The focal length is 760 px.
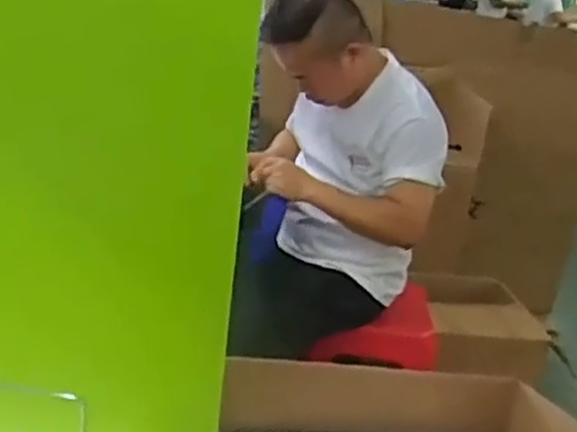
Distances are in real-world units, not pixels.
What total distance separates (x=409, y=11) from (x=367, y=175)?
3.195ft

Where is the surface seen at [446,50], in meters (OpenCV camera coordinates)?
(0.479, -0.503, 2.288)

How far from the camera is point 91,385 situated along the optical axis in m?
0.774

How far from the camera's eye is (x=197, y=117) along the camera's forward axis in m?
0.654

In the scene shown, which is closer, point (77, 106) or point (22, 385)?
point (77, 106)

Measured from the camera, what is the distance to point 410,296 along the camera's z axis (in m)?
1.688

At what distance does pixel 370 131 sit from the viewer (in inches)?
58.63

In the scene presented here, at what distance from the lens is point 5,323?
74.7 cm

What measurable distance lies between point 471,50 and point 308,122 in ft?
2.799

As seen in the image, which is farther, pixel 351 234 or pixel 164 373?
pixel 351 234

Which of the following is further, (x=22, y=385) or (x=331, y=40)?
(x=331, y=40)

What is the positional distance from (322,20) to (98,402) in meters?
0.847

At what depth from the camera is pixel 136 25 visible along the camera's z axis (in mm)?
634

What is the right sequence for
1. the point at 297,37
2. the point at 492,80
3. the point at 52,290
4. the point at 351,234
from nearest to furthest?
1. the point at 52,290
2. the point at 297,37
3. the point at 351,234
4. the point at 492,80

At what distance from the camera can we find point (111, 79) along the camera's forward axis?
0.647 metres

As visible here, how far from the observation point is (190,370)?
2.456 ft

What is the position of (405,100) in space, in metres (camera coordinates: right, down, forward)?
(0.225, -0.225, 1.463)

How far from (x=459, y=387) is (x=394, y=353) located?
0.162 m

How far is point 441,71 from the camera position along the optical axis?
233.2 centimetres

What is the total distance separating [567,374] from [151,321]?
1.581 m

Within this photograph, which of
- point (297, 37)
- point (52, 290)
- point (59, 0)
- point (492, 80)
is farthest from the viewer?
point (492, 80)

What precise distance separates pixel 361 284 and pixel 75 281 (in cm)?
93.5

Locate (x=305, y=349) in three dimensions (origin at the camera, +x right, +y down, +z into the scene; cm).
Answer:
(3.4, 27.6, 159.6)
